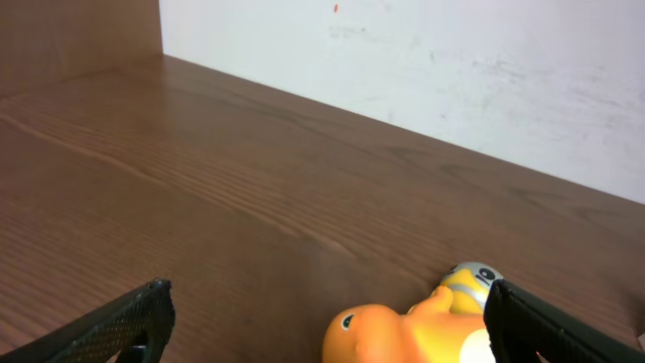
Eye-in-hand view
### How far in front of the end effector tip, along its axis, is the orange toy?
2.5 inches

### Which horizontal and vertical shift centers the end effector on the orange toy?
right 1.2 inches, then down 3.8 inches

